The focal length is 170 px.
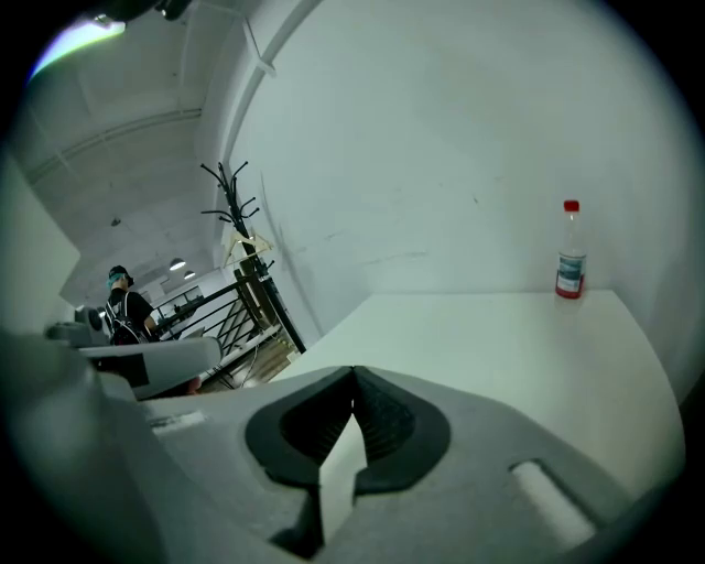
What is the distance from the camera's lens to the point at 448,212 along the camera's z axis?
1.326ft

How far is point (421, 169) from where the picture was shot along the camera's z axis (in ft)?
1.306

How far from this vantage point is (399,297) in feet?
1.979

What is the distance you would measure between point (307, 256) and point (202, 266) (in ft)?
21.263

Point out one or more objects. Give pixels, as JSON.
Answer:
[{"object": "red cap", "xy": [571, 206]}]

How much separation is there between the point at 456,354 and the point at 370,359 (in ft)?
0.636

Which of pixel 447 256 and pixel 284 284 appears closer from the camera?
pixel 447 256

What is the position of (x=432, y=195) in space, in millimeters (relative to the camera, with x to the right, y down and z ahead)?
(229, -244, 413)

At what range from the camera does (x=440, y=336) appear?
1.170 feet

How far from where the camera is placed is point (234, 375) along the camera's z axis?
6.464ft

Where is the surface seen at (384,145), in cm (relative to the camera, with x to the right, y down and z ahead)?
(10.3, -41.9, 42.5)

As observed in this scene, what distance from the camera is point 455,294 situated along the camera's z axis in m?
0.478

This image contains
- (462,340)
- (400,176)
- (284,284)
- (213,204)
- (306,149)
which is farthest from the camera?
(213,204)

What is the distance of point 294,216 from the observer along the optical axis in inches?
34.76

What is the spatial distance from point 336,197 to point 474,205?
1.633 feet

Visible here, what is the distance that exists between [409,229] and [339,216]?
30.7 centimetres

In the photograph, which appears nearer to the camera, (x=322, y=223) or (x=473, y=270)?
(x=473, y=270)

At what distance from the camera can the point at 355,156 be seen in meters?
0.505
